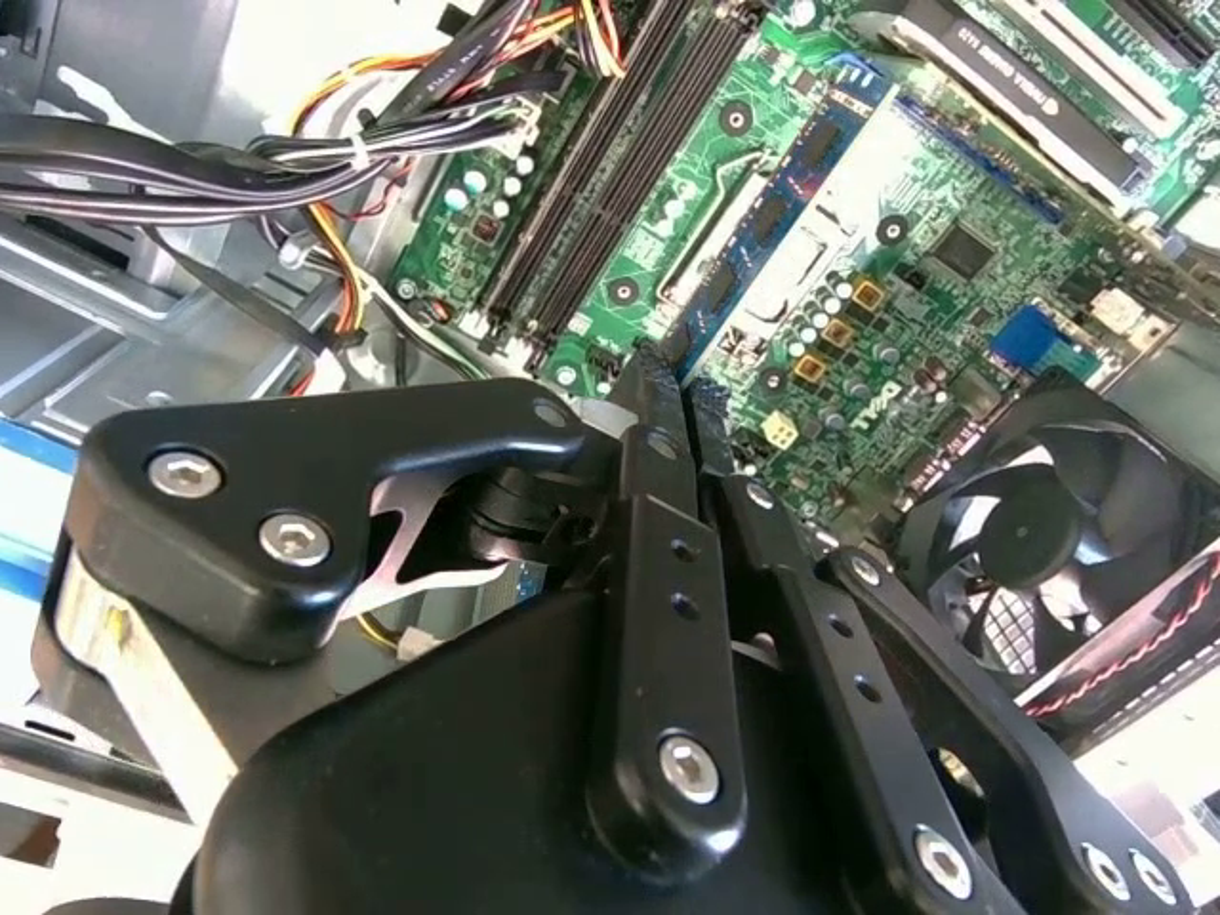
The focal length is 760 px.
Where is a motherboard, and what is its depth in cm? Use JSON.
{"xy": [870, 214], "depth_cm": 28.4}
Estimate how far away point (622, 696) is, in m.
0.067
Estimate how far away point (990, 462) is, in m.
0.276
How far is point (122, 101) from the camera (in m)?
0.272
